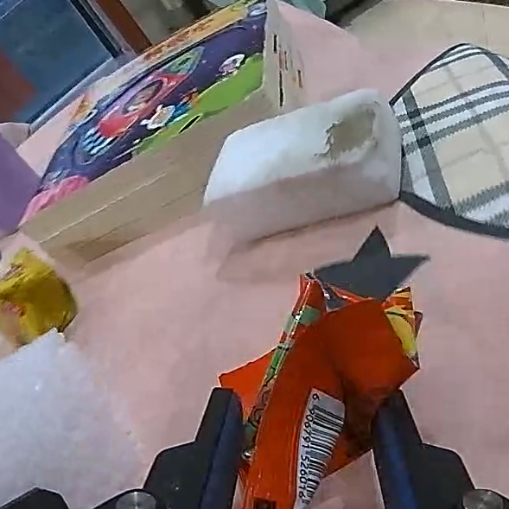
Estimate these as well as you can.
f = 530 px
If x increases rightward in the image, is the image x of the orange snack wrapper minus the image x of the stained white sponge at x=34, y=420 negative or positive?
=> positive
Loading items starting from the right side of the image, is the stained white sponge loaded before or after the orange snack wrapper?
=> after
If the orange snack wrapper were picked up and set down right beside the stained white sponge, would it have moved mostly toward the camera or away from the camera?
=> away from the camera
